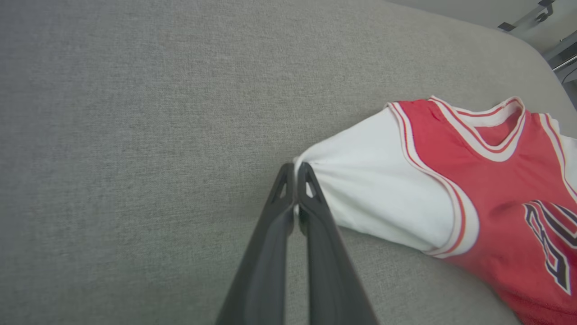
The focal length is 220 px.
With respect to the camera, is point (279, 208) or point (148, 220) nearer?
point (279, 208)

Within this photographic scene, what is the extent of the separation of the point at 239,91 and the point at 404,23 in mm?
257

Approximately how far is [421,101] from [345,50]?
0.298 ft

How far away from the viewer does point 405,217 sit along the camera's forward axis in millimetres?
146

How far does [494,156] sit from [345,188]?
0.691ft

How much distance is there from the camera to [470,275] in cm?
18.5

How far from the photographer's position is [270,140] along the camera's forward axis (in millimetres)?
166

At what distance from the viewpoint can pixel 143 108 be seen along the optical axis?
14.9 centimetres

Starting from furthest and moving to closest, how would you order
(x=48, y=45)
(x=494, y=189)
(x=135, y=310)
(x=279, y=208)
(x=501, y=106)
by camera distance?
(x=501, y=106) → (x=494, y=189) → (x=48, y=45) → (x=135, y=310) → (x=279, y=208)

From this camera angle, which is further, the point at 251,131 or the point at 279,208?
the point at 251,131

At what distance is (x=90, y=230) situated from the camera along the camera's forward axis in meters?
0.120

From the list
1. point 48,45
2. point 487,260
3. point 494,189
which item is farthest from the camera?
point 494,189

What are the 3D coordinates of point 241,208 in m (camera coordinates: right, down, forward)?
(-0.030, 0.036, 0.146)

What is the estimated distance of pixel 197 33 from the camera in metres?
0.182

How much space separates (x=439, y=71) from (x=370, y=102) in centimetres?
12.9

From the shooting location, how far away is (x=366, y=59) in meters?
0.228

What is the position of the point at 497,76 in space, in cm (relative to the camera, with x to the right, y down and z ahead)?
(31.2, -11.7, 31.2)

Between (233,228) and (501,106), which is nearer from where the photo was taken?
(233,228)

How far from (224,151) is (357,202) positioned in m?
0.095

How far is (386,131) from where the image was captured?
17.5cm

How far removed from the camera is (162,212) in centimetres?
13.3

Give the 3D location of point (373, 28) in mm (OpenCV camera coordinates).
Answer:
(102, -150, 258)

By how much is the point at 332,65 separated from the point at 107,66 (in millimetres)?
182
